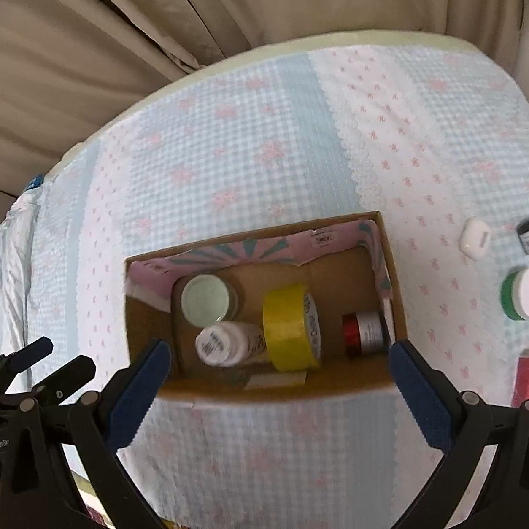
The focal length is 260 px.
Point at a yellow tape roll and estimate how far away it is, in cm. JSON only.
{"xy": [292, 329], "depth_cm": 23.3}
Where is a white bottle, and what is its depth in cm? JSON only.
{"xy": [225, 344], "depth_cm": 23.7}
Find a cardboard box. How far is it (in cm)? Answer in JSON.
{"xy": [398, 314], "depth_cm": 20.6}
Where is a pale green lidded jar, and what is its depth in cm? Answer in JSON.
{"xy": [204, 300], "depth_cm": 31.0}
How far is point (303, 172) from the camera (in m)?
0.348
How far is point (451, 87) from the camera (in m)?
0.308
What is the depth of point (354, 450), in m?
0.256
